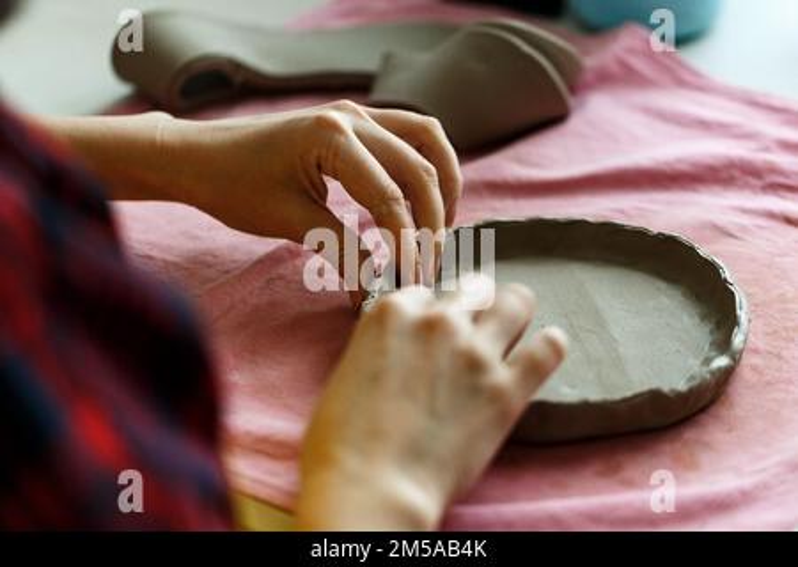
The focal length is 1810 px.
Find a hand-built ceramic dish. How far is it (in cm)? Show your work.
Position in the image: (618, 321)
Opposite edges: (476, 225), (720, 392)
Apparent size = √((720 − 476)² + (392 − 225)²) = 296 px
True size ≈ 13.7 cm
Depth = focal length × true size / apparent size = 1810 × 13.7 / 296 = 83.8 cm
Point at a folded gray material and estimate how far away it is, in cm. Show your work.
Position in the image: (364, 64)
Opposite edges: (116, 54), (577, 78)
Apparent size = √((577 − 116)² + (78 − 54)²) = 462 px
True size ≈ 27.6 cm
Depth = focal length × true size / apparent size = 1810 × 27.6 / 462 = 108.1 cm
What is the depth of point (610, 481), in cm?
76.8
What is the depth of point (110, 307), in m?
0.61
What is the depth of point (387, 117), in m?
0.88
